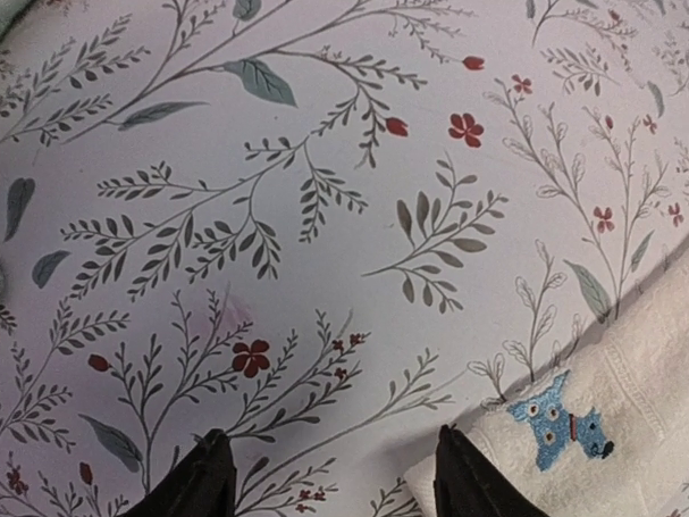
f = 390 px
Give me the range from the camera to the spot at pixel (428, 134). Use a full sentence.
The spot at pixel (428, 134) lies at roughly 6.0 inches from the camera.
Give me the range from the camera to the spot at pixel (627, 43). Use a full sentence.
The spot at pixel (627, 43) lies at roughly 7.1 inches from the camera.
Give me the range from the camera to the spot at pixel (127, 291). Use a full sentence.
The spot at pixel (127, 291) lies at roughly 5.3 inches from the camera.
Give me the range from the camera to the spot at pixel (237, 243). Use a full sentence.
The spot at pixel (237, 243) lies at roughly 5.5 inches from the camera.
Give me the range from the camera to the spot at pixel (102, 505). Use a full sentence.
The spot at pixel (102, 505) lies at roughly 4.6 inches from the camera.
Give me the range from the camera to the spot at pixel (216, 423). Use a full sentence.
The spot at pixel (216, 423) lies at roughly 5.1 inches from the camera.
